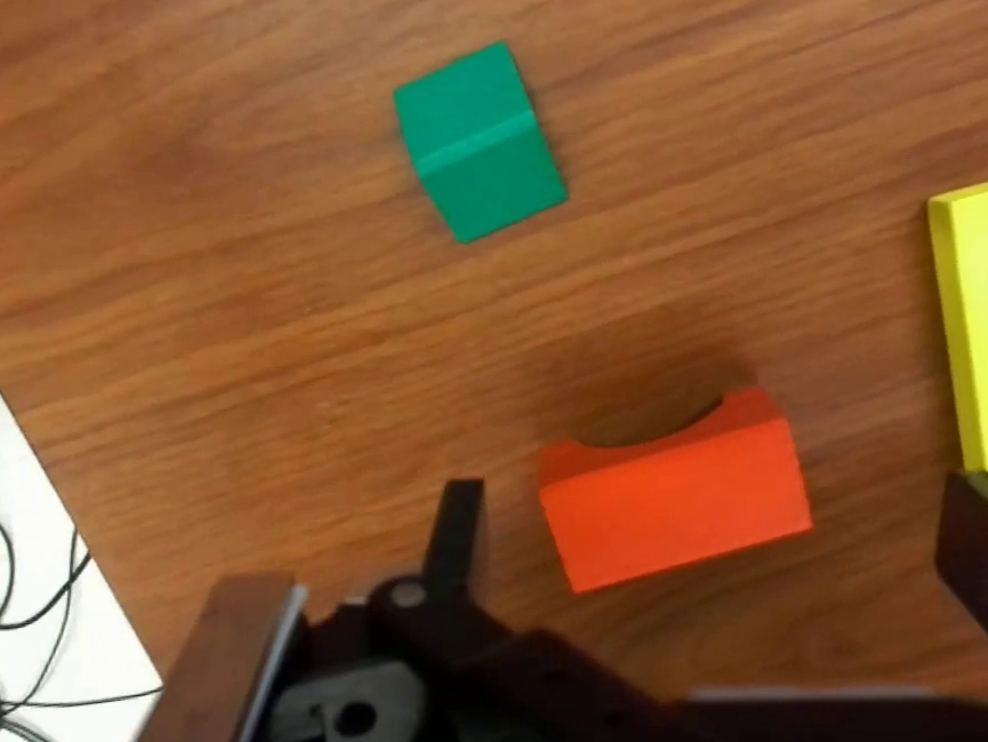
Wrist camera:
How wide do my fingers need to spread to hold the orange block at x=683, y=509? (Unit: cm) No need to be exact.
3 cm
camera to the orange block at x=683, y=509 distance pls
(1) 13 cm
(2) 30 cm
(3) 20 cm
(3)
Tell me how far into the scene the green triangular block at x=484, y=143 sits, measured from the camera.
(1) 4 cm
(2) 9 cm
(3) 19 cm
(3)
